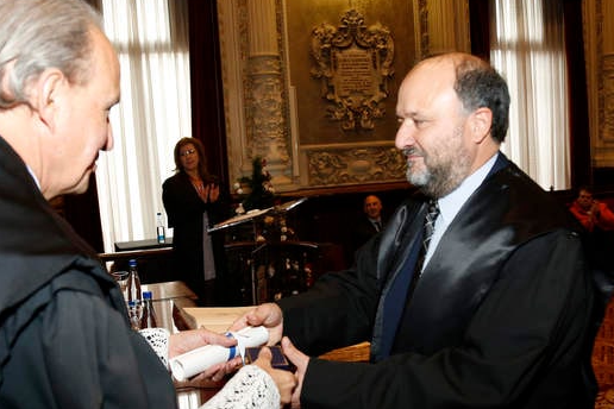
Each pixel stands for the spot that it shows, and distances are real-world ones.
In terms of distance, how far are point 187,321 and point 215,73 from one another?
5.97m

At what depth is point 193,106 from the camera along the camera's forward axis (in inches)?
318

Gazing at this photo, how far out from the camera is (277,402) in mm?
1353

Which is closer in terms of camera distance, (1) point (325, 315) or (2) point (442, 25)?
(1) point (325, 315)

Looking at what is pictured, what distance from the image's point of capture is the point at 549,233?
1630 mm

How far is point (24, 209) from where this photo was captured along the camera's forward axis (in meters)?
0.91

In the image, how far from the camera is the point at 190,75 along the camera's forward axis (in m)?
8.08

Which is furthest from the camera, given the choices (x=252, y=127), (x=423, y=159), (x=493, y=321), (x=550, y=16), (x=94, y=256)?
(x=550, y=16)

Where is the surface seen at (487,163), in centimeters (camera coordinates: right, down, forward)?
(51, -11, 188)

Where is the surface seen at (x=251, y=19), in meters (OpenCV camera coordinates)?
(-0.68, -2.25, 7.92)

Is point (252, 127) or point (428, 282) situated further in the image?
point (252, 127)

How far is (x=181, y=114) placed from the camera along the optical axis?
324 inches

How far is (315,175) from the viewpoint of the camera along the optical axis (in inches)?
329

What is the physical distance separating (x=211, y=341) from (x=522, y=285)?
0.84m

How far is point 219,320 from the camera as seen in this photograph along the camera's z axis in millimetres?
2203

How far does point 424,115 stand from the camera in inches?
71.5

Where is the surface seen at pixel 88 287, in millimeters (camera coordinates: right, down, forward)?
(-321, 122, 929)

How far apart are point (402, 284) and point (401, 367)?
1.22 feet

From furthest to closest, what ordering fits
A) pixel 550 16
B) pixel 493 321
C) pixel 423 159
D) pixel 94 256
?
pixel 550 16, pixel 423 159, pixel 493 321, pixel 94 256

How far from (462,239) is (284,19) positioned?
687cm

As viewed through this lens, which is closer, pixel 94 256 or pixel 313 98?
pixel 94 256

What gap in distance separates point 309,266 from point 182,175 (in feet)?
6.27

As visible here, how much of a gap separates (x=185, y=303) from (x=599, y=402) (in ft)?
9.79
